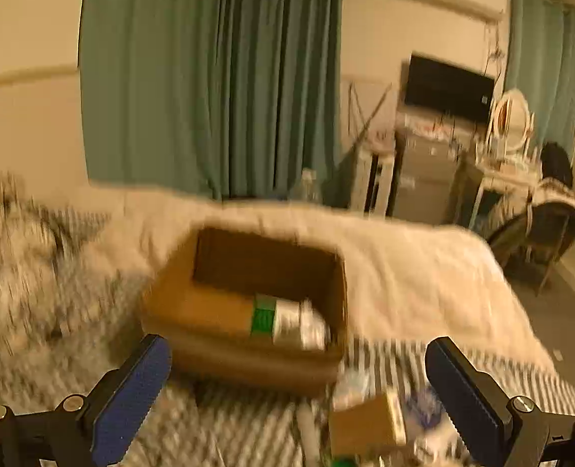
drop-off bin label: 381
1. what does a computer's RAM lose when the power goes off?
the data stored in it
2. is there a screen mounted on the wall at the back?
yes, a dark one
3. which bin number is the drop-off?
The drop-off is bin 381.
4. Camera-to-open cardboard box at 209,308 range in centimetres? Return JSON.
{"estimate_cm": 55}
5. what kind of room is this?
a bedroom
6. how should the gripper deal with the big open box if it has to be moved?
Grip one side wall gently and keep the box level so the things inside don't spill.
